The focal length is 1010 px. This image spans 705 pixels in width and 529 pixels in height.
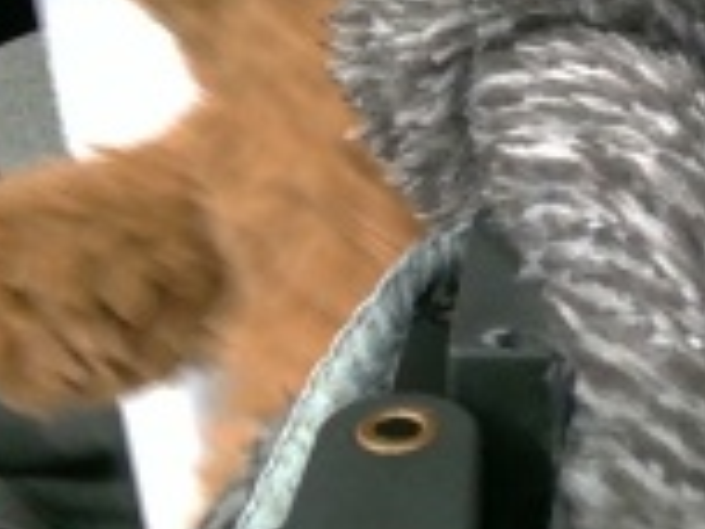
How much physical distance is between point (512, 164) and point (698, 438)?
0.028 metres

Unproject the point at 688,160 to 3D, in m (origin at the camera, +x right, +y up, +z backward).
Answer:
(0.027, 0.008, -0.077)

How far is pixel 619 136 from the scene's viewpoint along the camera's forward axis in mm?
78

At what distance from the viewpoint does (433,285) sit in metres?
0.094

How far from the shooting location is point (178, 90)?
33.6 centimetres

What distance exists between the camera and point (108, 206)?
21.7 centimetres

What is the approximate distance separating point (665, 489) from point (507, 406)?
0.013 m

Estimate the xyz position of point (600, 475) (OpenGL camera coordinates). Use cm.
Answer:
(1.7, -1.4, -6.7)

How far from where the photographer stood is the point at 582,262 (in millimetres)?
75

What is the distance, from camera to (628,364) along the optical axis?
6.9 cm

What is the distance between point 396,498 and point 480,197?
35mm

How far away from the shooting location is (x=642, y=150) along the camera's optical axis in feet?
0.253

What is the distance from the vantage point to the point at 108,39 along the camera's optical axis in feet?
1.222

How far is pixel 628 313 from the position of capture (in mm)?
71

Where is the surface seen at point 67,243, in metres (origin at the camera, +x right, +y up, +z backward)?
(-0.055, 0.005, -0.214)

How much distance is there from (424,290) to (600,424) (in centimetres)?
2.9

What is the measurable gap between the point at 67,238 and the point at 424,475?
0.162m

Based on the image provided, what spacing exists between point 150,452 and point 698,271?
205mm
